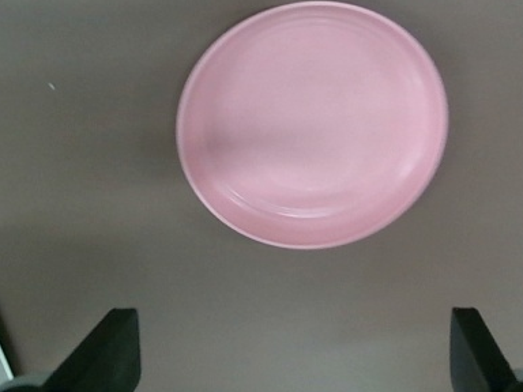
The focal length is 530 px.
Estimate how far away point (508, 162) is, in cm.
45.3
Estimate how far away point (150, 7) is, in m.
0.361
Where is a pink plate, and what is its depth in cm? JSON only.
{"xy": [312, 115], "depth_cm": 40.6}
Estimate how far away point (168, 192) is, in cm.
41.4
